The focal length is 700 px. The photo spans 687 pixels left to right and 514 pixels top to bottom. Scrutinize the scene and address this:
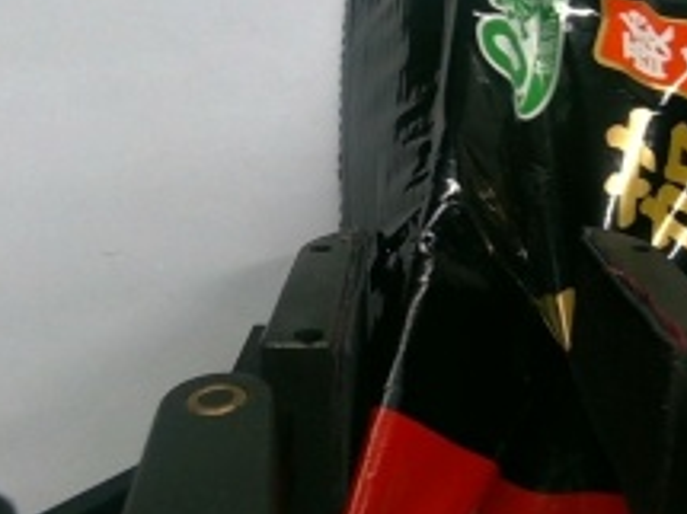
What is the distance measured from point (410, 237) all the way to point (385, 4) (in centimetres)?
5.1

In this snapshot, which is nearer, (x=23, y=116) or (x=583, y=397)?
(x=583, y=397)

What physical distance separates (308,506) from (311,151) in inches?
2.91

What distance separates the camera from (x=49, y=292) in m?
0.115

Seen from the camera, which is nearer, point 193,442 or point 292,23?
point 193,442

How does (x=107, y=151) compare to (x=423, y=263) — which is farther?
(x=107, y=151)

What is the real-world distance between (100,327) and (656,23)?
97 millimetres

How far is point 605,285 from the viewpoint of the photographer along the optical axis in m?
0.078

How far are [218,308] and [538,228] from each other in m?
0.055

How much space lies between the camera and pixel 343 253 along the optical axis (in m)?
0.088

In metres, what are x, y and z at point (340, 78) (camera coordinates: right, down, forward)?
(0.000, -0.035, 0.138)

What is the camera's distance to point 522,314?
8.2 cm

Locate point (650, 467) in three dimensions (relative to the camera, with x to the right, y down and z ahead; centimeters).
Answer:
(3.2, 2.2, 7.0)

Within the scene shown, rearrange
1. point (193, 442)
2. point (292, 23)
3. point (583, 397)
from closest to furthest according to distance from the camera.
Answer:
point (193, 442), point (583, 397), point (292, 23)

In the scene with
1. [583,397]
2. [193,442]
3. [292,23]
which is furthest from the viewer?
[292,23]

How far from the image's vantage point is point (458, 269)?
0.263 feet

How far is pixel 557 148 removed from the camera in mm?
91

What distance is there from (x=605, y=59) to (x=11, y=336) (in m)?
0.099

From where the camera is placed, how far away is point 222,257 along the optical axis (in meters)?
0.120

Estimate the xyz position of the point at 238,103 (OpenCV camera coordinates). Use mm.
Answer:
(-20, -29, 133)

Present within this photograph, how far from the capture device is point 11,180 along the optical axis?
123 millimetres

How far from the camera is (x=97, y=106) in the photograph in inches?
5.14

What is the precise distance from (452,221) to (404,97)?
0.92 inches
